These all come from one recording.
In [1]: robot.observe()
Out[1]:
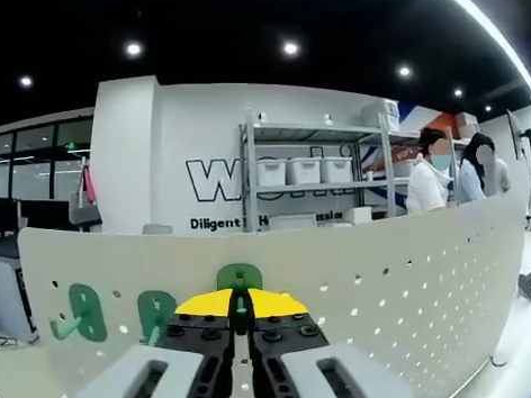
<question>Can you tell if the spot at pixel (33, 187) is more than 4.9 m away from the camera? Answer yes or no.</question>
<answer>No</answer>
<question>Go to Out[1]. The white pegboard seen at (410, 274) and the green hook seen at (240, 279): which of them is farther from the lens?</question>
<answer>white pegboard</answer>
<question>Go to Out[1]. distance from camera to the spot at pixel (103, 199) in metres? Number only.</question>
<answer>1.98</answer>
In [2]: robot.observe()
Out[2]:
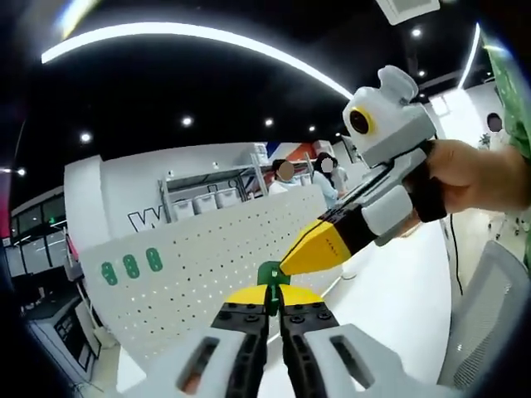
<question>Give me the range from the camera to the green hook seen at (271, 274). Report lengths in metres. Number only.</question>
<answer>0.12</answer>
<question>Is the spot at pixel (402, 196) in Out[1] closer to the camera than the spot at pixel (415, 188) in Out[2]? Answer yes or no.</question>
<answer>No</answer>
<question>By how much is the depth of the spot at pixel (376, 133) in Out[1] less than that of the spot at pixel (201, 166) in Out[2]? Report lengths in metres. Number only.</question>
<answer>0.55</answer>
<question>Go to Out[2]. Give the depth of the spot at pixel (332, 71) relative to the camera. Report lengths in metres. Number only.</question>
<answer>2.33</answer>
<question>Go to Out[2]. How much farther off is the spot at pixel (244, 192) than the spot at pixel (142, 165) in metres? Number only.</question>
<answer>1.05</answer>
